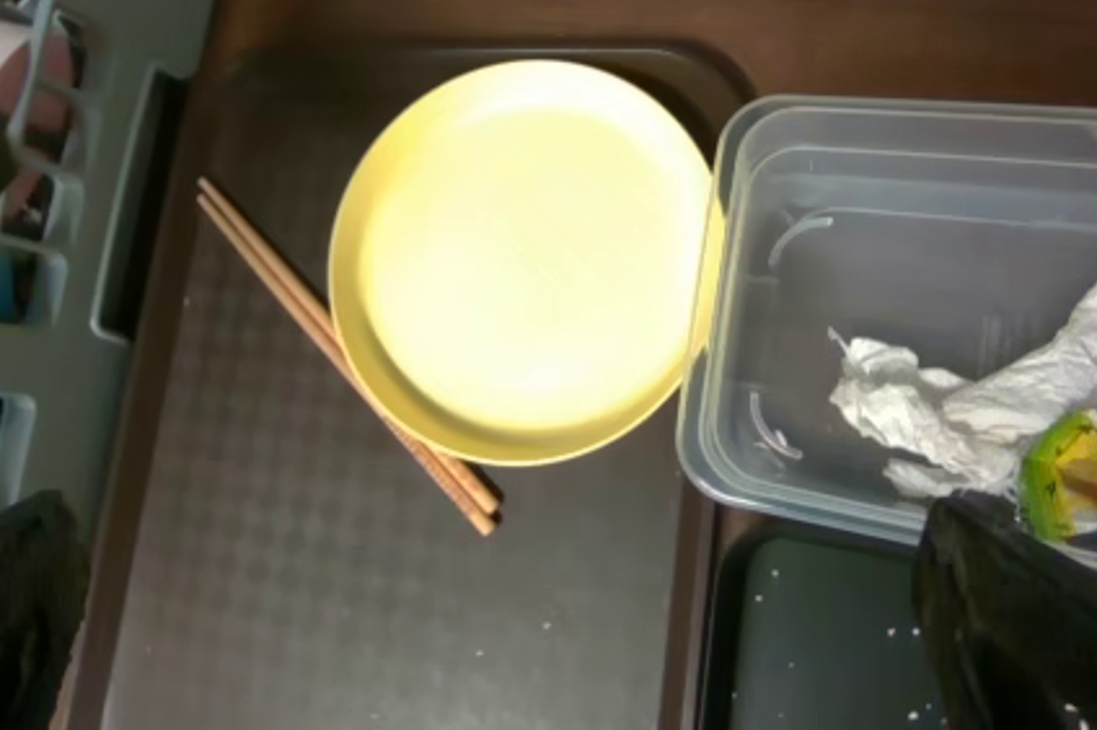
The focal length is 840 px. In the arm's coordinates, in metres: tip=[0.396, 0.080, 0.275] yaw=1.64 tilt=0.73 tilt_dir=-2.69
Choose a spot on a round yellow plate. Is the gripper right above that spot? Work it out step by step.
Round yellow plate: pixel (516, 247)
Where the gripper would land: (703, 493)
Gap right in the image ≈ -0.081 m
Gap up in the image ≈ 0.112 m
Image right, in the arm's axes = (cos(yaw), sin(yaw)) = (cos(1.64), sin(1.64)) = (-0.069, 0.998)
Image up, in the arm's axes = (-sin(yaw), cos(yaw)) = (-0.998, -0.069)
Move = gap right × image right + gap up × image up = -0.081 × (-0.069, 0.998) + 0.112 × (-0.998, -0.069) = (-0.106, -0.089) m
New position = tip + move = (0.396, 0.080) + (-0.106, -0.089) = (0.290, -0.009) m
Distance to move = √((-0.106)² + (-0.089)²) = 0.138 m
Lined up (within 0.02 m)? 0.138 ≥ 0.02, so no
